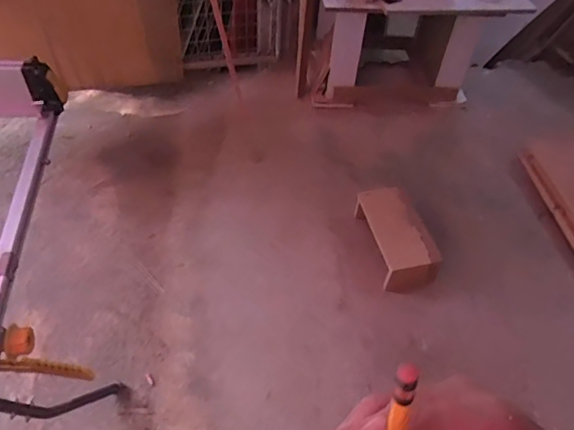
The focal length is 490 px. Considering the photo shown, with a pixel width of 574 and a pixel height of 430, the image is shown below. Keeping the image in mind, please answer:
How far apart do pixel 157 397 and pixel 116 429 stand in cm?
13.8

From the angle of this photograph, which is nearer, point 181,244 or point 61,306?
point 61,306

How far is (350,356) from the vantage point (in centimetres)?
165.9

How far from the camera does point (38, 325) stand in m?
1.629

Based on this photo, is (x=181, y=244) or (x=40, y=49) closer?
(x=181, y=244)

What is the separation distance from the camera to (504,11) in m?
2.172

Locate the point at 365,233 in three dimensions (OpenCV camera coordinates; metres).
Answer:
(0.299, 0.069, 1.851)

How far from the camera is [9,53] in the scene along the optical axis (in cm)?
215.2

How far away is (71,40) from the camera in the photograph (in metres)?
2.184

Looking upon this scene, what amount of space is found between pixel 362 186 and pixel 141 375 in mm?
1114

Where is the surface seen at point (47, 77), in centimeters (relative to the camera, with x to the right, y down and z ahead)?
(-51.1, -29.4, 109.3)

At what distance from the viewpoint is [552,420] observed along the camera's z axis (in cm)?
150.4

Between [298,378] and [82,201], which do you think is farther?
[82,201]

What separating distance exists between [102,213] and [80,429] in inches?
38.73

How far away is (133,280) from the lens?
180.3 centimetres

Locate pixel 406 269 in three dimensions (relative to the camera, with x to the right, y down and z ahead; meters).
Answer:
(0.394, 0.181, 1.593)

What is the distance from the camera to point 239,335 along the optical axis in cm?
165.8

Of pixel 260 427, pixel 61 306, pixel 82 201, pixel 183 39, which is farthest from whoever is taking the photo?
pixel 183 39

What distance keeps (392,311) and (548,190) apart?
3.108 ft

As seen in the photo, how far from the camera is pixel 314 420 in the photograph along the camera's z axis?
1534 millimetres

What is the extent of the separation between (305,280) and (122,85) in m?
1.330

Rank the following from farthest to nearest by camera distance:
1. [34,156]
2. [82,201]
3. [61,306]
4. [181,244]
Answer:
[82,201], [181,244], [61,306], [34,156]

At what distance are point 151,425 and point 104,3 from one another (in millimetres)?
1667
